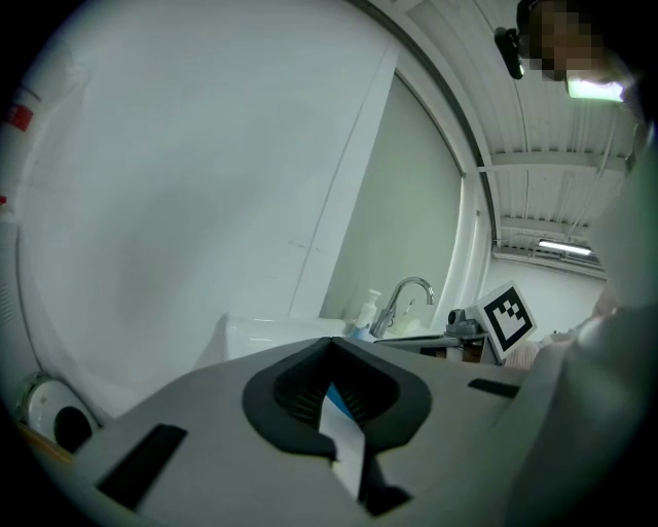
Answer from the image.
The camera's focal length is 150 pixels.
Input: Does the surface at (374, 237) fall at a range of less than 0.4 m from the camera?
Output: nope
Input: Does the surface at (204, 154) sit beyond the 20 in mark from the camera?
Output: nope
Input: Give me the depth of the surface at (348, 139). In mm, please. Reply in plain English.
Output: Along the camera's viewing axis, the surface at (348, 139) is 392 mm out.
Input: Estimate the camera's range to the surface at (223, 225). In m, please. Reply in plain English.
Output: Seen from the camera, the surface at (223, 225) lies at a depth of 0.283 m.
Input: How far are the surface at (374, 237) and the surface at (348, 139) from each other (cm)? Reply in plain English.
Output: The distance separating the surface at (374, 237) and the surface at (348, 139) is roughly 42.1 cm.
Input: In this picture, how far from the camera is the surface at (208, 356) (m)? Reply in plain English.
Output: The camera is separated from the surface at (208, 356) by 0.294 m.
